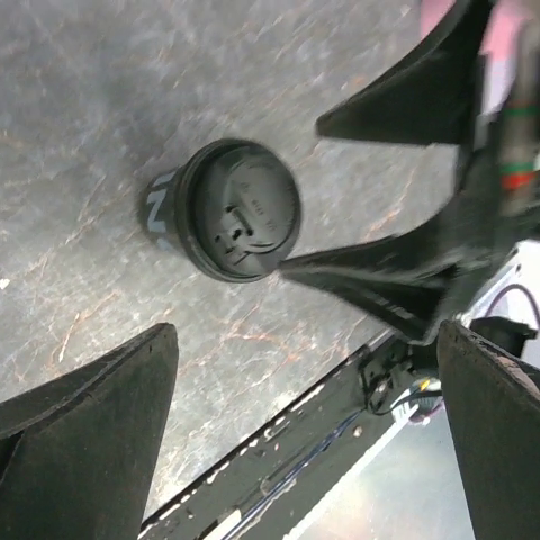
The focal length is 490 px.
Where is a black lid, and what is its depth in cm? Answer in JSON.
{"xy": [245, 207], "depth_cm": 29.4}
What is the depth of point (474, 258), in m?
0.15
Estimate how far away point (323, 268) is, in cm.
21.7
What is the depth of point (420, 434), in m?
0.63
